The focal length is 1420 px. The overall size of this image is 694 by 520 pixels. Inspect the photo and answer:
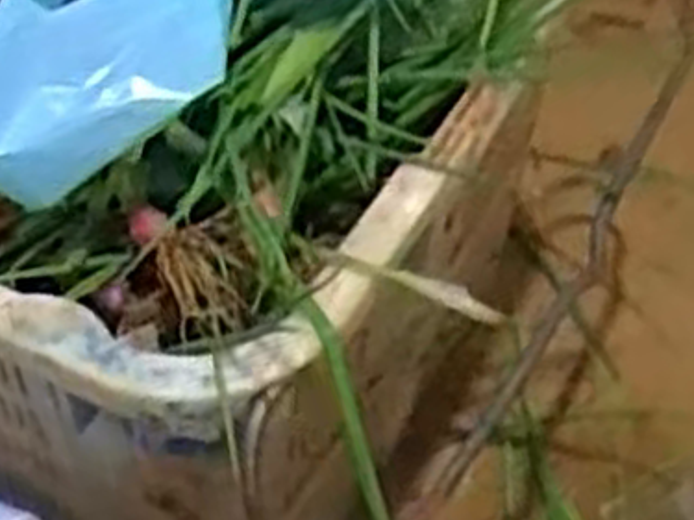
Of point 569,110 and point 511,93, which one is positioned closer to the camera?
point 511,93

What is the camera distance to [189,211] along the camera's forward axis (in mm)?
634

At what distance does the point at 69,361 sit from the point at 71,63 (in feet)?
0.452

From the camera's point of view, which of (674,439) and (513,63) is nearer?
(513,63)

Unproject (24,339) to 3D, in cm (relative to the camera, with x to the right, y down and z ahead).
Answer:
(-13.8, 3.4, 60.1)

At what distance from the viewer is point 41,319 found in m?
0.604

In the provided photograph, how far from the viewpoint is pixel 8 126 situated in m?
0.614

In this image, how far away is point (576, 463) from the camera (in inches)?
38.49

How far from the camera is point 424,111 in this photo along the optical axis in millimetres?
712

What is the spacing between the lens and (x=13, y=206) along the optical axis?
0.674 meters

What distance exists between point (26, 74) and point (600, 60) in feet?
1.836

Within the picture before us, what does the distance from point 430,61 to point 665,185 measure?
1.437 ft

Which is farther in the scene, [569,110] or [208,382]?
[569,110]

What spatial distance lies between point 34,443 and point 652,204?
1.853 ft

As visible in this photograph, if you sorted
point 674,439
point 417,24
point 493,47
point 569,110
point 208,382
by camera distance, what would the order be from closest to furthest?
point 208,382 → point 493,47 → point 417,24 → point 674,439 → point 569,110

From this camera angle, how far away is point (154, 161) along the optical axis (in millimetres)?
678

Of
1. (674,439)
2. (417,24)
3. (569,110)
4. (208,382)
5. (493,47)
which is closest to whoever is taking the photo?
(208,382)

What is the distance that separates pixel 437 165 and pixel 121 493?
245 mm

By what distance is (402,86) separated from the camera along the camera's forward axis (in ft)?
2.429

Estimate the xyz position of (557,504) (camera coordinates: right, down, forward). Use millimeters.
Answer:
(139, 161, 966)

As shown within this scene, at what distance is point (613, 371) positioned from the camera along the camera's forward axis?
1.037 metres

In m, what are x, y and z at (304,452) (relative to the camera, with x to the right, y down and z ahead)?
(-0.022, 0.097, 0.727)

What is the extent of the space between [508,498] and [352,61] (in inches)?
15.31
